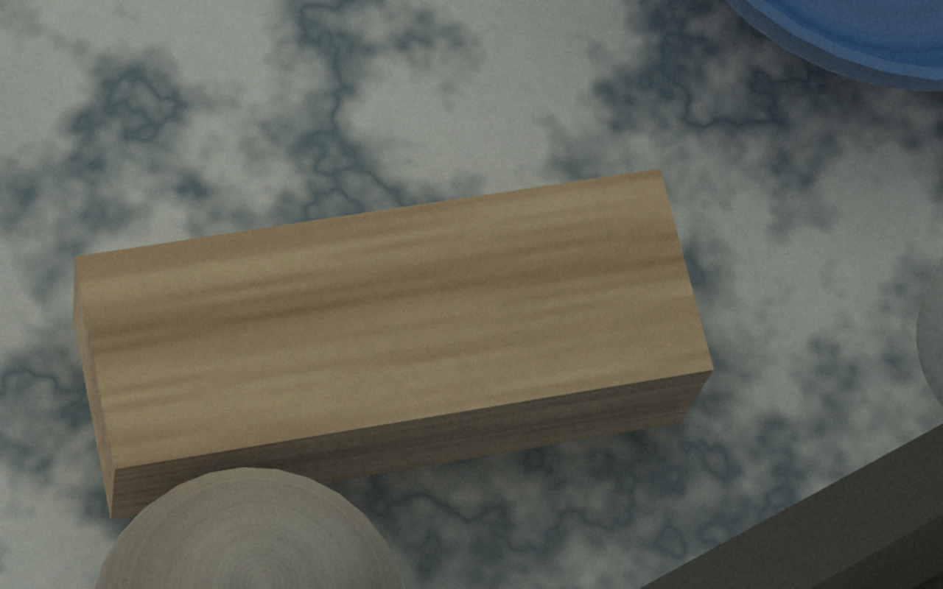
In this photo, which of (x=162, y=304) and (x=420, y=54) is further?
(x=420, y=54)

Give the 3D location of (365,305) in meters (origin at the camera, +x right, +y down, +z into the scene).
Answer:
(-0.023, 0.002, 0.632)

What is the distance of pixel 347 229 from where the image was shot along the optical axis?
0.638 meters

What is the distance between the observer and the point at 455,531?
0.653m

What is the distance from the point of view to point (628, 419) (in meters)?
0.658

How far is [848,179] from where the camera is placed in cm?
70.0

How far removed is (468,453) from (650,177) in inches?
2.94

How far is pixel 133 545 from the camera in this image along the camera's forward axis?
0.587 metres

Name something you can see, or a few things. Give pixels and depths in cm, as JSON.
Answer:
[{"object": "block", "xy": [390, 337], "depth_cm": 63.0}]

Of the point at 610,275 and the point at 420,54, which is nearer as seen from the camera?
the point at 610,275

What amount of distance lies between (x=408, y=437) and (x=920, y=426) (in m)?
0.127

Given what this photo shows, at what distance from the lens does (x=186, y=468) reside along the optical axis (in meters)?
0.621

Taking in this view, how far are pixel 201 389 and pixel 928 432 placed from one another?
0.223 meters

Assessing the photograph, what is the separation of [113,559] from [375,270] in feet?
0.296

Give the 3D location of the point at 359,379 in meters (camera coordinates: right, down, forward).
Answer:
(-0.024, 0.018, 0.625)

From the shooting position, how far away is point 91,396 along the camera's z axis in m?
0.641

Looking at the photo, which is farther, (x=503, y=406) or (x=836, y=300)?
(x=836, y=300)

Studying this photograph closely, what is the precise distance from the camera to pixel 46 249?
664 mm
